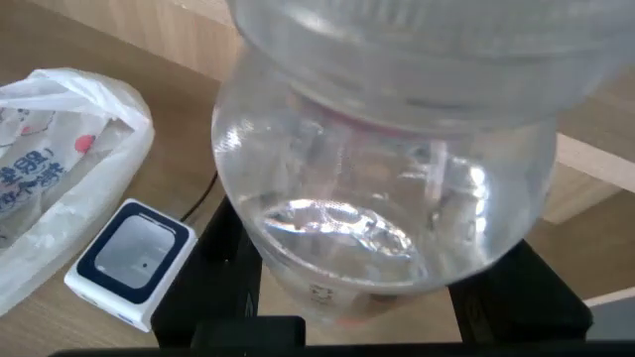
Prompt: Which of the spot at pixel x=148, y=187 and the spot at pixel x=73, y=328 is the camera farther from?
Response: spot at pixel x=148, y=187

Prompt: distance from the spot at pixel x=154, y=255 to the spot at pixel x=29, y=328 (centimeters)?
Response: 15.3

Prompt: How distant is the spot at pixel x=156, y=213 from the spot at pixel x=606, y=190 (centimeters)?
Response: 61.2

